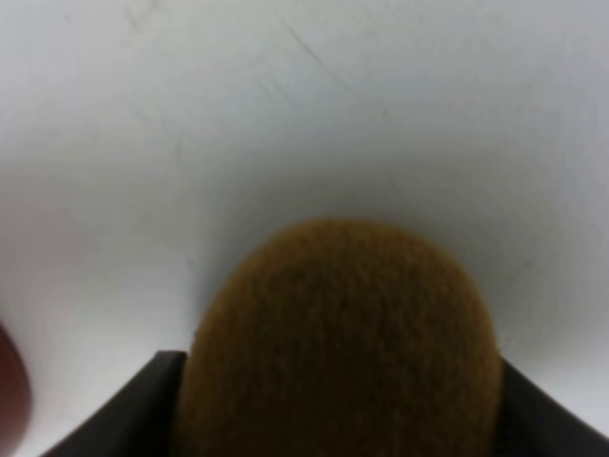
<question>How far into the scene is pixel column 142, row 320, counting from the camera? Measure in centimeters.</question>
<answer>Roughly 13.5 centimeters from the viewpoint.</answer>
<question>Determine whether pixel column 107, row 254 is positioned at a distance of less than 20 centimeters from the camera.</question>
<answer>Yes.</answer>
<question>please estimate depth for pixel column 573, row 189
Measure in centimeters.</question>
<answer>It's roughly 11.7 centimeters from the lens.</answer>
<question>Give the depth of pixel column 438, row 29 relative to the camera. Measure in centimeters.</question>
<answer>I'd estimate 10.7 centimeters.</answer>
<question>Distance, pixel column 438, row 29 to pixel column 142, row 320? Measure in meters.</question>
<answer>I'd say 0.090 meters.</answer>
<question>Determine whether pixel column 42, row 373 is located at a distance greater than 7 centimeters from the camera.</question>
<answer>Yes.</answer>
